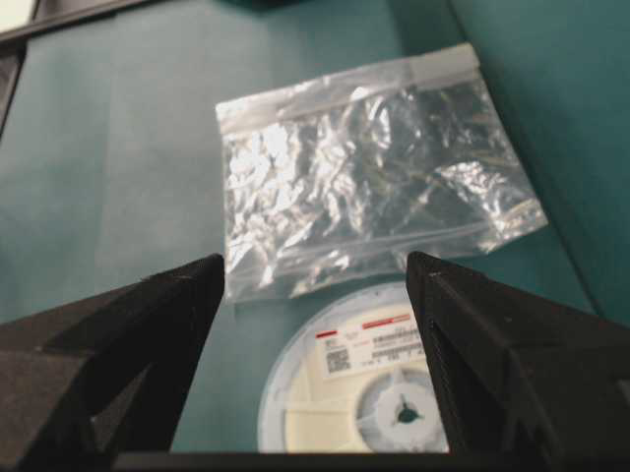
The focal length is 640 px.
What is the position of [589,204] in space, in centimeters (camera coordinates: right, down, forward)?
(18.8, -2.8, 43.3)

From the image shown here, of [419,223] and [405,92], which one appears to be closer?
[419,223]

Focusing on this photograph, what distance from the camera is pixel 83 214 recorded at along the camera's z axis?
53.5cm

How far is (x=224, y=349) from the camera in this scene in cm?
43.4

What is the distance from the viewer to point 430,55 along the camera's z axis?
547 mm

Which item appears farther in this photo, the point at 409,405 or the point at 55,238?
the point at 55,238

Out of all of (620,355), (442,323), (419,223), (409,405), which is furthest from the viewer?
(419,223)

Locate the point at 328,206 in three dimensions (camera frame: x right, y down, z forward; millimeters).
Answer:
(13, -29, 479)

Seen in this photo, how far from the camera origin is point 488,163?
468mm

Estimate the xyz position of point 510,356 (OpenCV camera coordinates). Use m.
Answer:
(0.026, 0.015, 0.085)

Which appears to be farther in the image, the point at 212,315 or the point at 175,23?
the point at 175,23

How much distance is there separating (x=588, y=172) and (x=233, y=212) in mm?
260

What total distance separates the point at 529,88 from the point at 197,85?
0.30 m

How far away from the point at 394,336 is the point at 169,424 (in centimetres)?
29.3

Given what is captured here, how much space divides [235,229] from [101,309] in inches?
14.99

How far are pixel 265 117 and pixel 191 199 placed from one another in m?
0.10

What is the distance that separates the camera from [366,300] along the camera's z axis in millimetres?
424

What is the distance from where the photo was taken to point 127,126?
1.933ft

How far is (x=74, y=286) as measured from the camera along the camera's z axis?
0.49 meters

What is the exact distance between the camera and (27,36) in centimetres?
71.7

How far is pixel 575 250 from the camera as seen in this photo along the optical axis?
1.361 ft

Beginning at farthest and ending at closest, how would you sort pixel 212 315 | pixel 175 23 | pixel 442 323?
pixel 175 23, pixel 212 315, pixel 442 323

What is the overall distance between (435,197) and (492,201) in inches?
1.57
